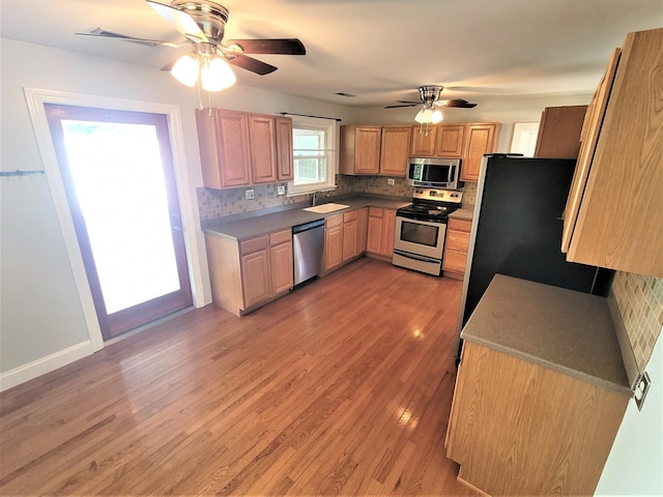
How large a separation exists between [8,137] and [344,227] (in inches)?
133

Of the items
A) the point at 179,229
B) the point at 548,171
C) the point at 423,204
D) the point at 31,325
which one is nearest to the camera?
the point at 548,171

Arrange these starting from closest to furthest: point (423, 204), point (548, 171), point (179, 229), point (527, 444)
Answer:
point (527, 444), point (548, 171), point (179, 229), point (423, 204)

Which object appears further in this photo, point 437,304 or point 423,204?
point 423,204

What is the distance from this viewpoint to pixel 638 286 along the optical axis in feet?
4.38

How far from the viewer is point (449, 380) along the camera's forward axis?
2.38 m

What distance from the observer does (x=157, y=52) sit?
2.16m

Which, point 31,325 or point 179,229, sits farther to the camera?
point 179,229

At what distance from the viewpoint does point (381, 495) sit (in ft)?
5.21

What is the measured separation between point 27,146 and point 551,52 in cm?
364

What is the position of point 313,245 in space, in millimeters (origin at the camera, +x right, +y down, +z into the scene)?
(-234, -33, 3889)

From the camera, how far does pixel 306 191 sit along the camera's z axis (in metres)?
4.46

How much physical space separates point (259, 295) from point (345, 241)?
1.64 meters

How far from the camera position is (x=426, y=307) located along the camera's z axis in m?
3.49

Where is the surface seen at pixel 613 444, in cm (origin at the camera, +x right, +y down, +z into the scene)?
(112, 78, 119)

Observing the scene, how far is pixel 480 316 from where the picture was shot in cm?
161

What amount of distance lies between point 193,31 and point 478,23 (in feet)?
4.64

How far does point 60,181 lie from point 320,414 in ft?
8.39

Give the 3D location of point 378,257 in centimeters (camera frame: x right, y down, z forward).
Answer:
(77, 14, 495)

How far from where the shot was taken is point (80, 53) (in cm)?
220

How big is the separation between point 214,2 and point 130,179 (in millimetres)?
1924

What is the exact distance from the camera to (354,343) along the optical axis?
283 centimetres
